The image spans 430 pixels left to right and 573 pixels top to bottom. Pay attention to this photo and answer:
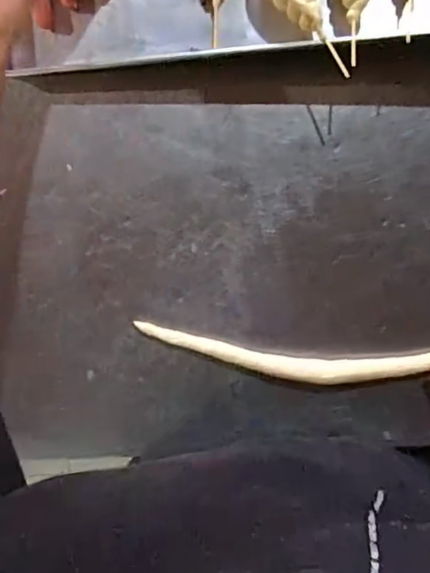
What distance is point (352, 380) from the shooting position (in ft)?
1.817

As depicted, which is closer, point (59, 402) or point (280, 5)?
point (280, 5)

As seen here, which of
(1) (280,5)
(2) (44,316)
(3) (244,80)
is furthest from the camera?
(2) (44,316)

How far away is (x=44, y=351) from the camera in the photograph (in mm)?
568

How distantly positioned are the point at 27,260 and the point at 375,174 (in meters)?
0.364

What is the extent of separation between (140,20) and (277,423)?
0.414 m

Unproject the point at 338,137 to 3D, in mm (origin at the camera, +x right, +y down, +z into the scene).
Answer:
(121, -146, 520)

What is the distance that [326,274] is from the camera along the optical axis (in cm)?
54.3

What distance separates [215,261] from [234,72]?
187 mm

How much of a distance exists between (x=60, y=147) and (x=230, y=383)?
11.48 inches

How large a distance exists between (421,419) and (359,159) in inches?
10.19

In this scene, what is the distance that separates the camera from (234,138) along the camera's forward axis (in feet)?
1.723

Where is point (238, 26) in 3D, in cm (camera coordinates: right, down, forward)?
(2.3, -24.8, 48.6)

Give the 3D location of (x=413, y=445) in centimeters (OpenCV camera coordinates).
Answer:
(18.8, 14.7, 55.7)

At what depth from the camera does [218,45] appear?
19.34 inches

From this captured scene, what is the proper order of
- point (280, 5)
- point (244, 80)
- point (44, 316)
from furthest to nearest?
point (44, 316)
point (244, 80)
point (280, 5)

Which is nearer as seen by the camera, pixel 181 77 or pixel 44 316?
pixel 181 77

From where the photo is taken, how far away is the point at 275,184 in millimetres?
530

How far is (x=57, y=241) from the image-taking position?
1.813ft

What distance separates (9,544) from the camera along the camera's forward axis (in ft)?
0.730

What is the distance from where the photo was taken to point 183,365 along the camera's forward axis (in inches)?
21.95

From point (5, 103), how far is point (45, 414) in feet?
1.055

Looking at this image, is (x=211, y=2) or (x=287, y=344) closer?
(x=211, y=2)
